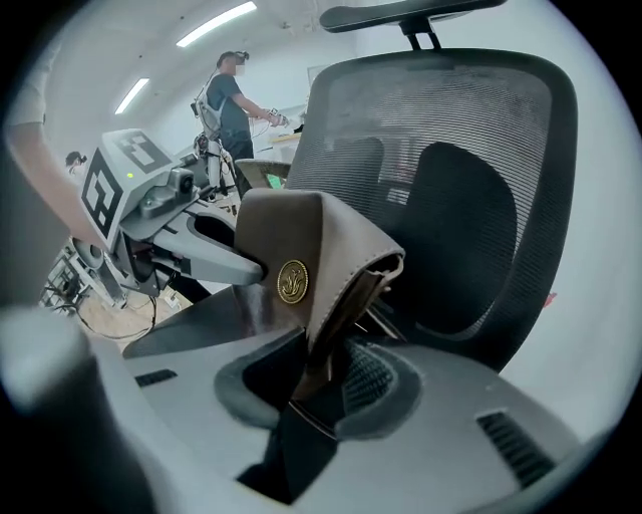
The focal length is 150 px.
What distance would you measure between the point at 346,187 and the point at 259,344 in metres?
0.22

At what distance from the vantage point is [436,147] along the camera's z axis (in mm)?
134

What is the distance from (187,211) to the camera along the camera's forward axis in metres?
0.12

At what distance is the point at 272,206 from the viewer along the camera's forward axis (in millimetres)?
126

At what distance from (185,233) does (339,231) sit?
5.04 inches

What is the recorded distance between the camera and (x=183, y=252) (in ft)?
0.31

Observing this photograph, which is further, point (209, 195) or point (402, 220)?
point (209, 195)

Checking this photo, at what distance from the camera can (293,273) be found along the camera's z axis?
122 millimetres

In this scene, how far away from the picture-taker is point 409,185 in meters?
0.16

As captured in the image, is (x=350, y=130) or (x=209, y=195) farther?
(x=209, y=195)

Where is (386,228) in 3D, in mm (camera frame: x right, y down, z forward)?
(84, -32, 181)

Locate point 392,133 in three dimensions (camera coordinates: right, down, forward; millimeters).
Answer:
(102, -170, 168)

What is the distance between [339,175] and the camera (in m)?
0.22

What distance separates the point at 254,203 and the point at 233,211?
6.690 feet

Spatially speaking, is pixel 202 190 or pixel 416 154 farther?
pixel 202 190

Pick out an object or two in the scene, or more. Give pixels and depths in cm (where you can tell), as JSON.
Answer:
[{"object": "folded leather", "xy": [312, 252], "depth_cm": 11.9}, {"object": "person", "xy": [229, 95]}]

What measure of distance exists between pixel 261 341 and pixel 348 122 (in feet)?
1.05

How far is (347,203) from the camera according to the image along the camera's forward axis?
21.4 cm
